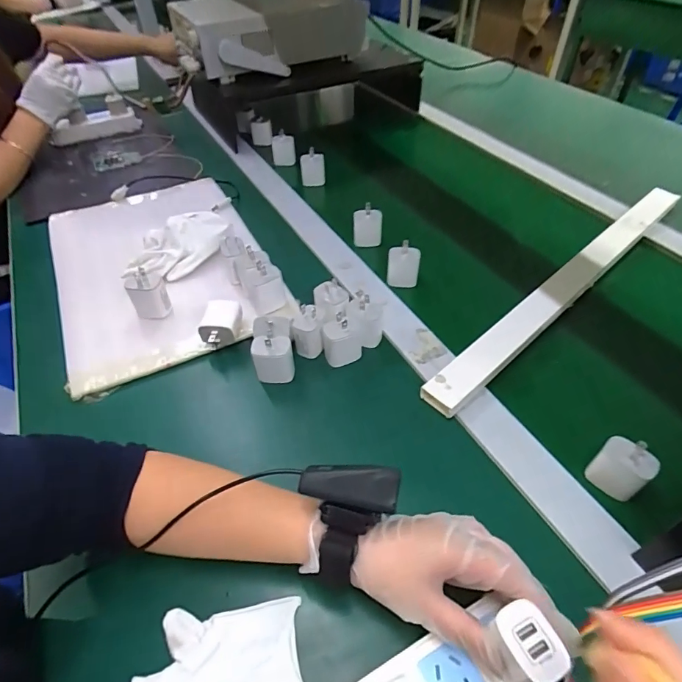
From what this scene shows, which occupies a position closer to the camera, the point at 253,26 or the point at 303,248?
the point at 303,248

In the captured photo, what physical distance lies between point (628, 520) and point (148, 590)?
0.409m

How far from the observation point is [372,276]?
0.614 metres

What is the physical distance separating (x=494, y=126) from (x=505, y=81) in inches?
4.36

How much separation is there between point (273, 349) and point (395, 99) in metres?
0.777

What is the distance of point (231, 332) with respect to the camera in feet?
1.632

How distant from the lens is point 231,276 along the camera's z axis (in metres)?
0.583

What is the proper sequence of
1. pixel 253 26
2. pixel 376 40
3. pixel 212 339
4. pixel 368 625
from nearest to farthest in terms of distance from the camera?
pixel 368 625
pixel 212 339
pixel 253 26
pixel 376 40

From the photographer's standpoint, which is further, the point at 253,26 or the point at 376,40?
the point at 376,40

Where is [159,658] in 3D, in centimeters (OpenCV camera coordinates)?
(-12.9, 22.7, 31.1)

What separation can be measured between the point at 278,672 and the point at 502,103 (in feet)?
4.522

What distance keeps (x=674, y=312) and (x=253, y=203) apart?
679 millimetres

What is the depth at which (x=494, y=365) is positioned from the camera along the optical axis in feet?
1.523

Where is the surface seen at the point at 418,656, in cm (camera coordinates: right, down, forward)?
(5.1, 20.9, 28.8)

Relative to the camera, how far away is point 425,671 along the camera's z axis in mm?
283

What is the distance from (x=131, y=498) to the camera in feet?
1.098

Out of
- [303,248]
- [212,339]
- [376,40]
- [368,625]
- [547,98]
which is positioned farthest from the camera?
[547,98]

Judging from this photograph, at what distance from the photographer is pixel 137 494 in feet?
1.110

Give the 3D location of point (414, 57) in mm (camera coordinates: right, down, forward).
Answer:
(152, -590, 906)

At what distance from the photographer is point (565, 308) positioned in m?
0.532

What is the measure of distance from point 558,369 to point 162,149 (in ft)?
2.556

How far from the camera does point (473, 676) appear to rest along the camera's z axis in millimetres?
281

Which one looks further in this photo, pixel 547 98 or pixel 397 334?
pixel 547 98
